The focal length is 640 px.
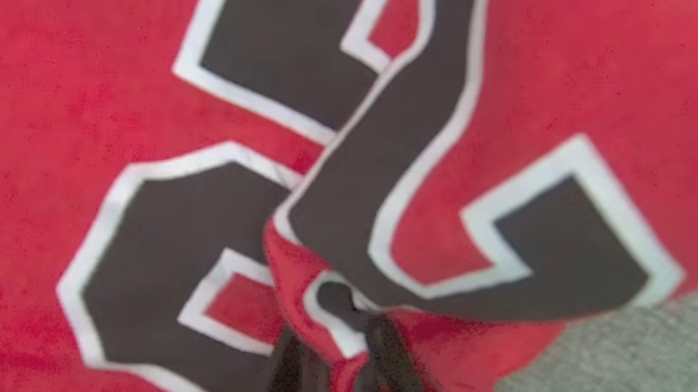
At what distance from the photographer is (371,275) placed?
7.9 cm

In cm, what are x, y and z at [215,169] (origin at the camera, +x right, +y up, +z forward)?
(-2.0, 0.4, 9.4)

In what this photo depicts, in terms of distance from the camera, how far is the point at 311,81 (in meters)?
0.093

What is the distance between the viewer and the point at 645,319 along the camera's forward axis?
0.299ft

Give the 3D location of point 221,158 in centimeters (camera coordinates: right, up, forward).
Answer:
(-1.9, 0.5, 9.5)

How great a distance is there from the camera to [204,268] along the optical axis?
95mm

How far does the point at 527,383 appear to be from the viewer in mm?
94

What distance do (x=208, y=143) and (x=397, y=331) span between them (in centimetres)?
3.9

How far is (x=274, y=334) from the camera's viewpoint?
0.095 m

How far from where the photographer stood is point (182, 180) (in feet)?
0.314

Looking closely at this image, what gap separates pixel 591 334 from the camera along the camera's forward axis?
92 millimetres

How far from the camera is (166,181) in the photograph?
9.6 centimetres

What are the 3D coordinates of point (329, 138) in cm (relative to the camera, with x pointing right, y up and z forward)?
(-0.3, 0.8, 9.2)
